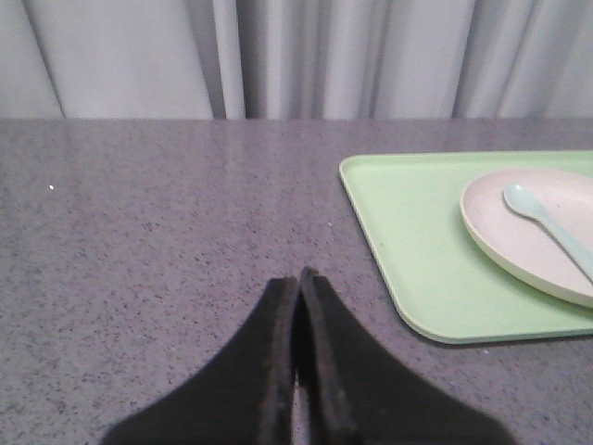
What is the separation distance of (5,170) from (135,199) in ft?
0.517

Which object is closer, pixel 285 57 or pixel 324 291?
pixel 324 291

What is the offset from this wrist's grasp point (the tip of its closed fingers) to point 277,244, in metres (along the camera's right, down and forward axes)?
(-0.017, 0.003, 0.292)

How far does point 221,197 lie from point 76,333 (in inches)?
7.62

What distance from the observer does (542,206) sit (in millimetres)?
461

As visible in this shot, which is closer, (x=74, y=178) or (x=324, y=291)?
(x=324, y=291)

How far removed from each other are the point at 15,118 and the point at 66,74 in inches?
3.68

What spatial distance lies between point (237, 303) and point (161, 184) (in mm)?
193

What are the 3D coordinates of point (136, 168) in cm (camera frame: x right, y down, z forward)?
(-17.8, -3.9, 50.9)

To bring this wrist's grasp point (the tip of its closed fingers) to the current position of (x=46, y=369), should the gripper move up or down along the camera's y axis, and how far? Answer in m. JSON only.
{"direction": "down", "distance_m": 0.072}

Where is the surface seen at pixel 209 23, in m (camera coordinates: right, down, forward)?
(-0.109, -0.223, 0.571)

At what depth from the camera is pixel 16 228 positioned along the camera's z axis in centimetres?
41.0

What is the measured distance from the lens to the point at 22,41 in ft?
1.771

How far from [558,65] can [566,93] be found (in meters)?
0.051

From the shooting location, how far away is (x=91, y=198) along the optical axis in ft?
1.491

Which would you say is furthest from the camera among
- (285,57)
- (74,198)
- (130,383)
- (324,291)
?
(285,57)

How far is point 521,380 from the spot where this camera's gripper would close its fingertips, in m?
0.250

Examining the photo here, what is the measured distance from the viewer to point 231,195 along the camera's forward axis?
474 millimetres

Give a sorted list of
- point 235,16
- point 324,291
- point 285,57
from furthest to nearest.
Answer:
point 285,57
point 235,16
point 324,291

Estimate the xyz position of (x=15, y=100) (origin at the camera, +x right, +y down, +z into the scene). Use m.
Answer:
(-0.356, -0.130, 0.582)

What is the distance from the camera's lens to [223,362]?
0.238ft

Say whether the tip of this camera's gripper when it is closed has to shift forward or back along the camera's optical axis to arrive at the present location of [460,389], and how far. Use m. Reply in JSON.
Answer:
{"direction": "forward", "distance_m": 0.177}

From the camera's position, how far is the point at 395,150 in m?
0.580

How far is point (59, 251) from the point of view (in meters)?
0.386

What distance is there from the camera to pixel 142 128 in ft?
1.947

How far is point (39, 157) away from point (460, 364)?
18.82 inches
